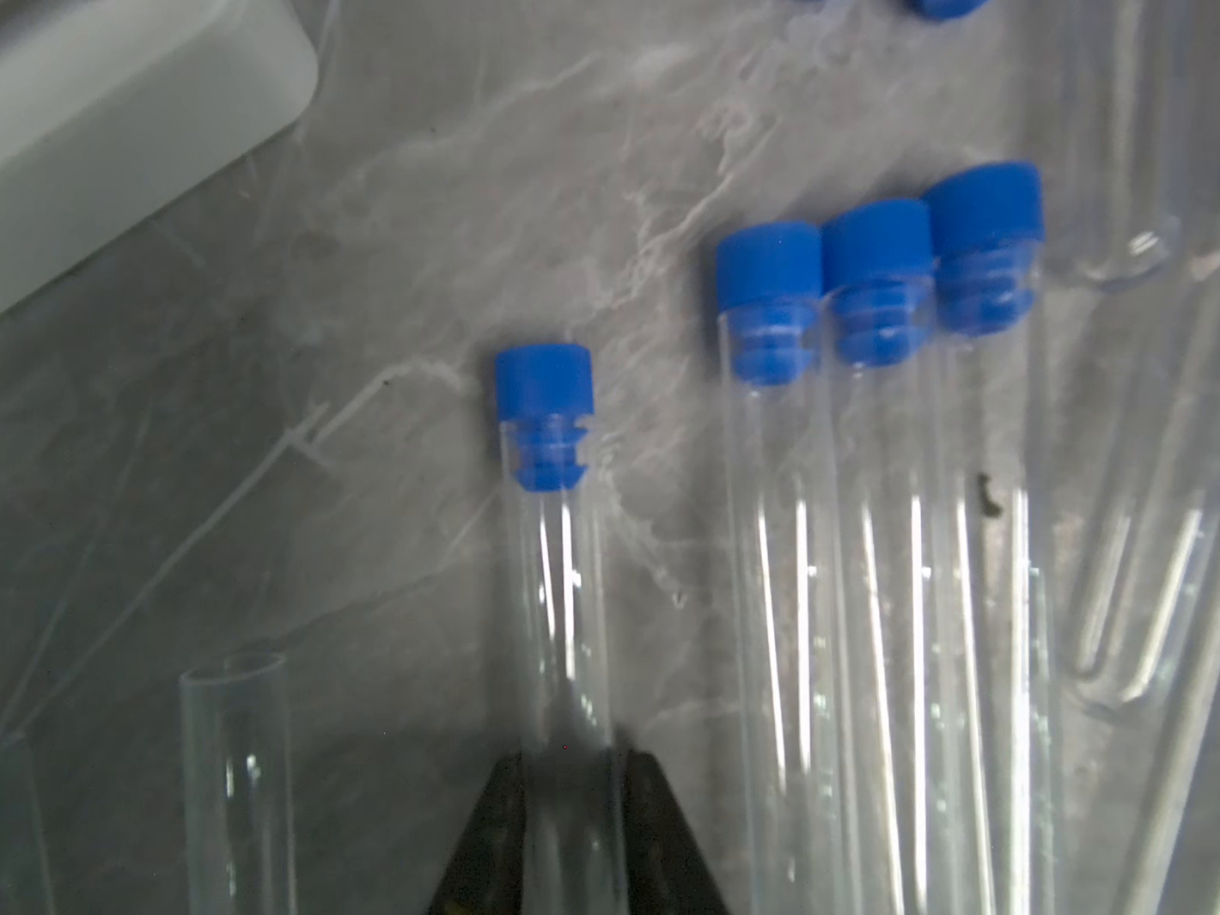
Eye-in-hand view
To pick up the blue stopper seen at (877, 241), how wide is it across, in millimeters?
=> around 15mm
